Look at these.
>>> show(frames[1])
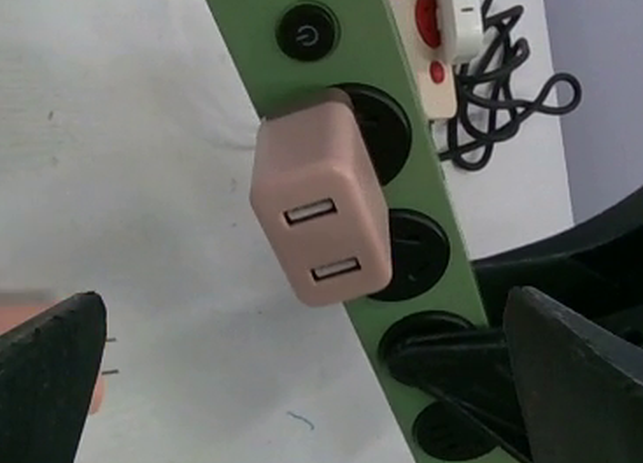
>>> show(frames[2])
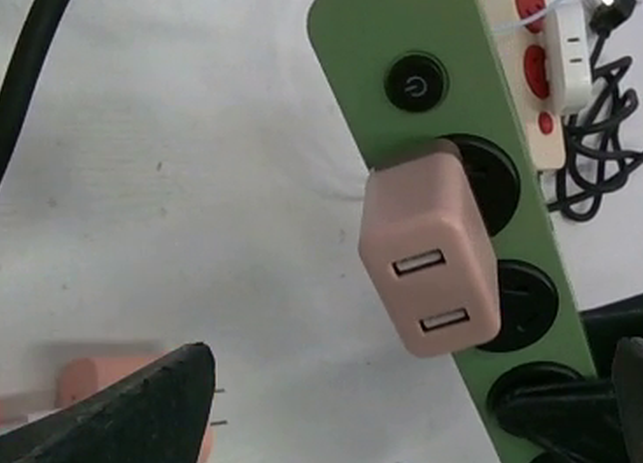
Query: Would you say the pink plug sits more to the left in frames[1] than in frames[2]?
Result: yes
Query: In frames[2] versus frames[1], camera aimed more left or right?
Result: left
